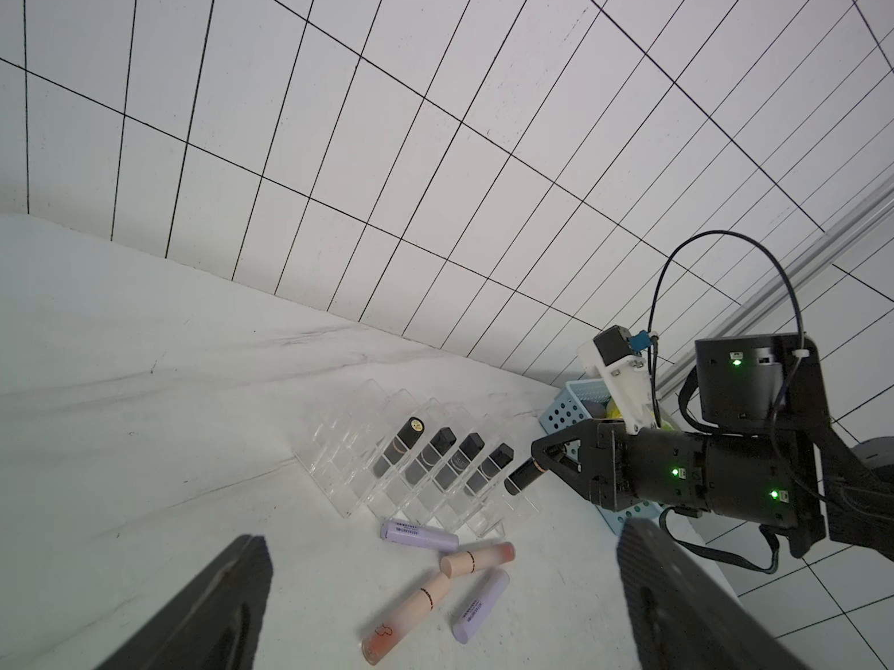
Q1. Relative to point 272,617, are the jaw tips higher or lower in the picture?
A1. Higher

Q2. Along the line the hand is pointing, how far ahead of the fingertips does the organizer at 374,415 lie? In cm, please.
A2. About 30.8 centimetres

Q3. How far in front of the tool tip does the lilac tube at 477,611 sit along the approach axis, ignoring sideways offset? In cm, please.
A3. About 14.5 centimetres

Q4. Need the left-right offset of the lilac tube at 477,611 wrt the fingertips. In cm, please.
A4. 5.1 centimetres right

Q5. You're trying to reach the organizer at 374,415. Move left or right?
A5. Left

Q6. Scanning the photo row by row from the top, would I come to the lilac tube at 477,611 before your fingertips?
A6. No

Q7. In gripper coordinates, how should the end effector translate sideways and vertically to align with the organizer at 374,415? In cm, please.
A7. 5.7 centimetres left, 21.0 centimetres down

